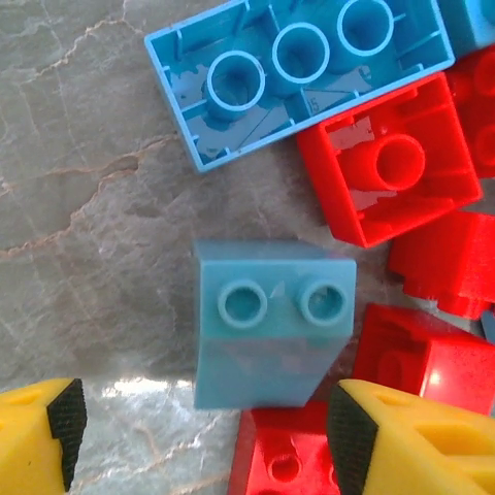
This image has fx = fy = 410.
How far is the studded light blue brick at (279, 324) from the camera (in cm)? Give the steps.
Real span: about 3.2 cm
Endpoints: (197, 324), (352, 324)
Span in pixels = 352 - 197 = 155 px
Distance from the camera = focal length * real span / span in pixels = 410 * 3.2 / 155 = 8.5 cm
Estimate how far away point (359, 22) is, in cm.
9.6
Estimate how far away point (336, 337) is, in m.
0.08
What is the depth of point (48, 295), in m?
0.12
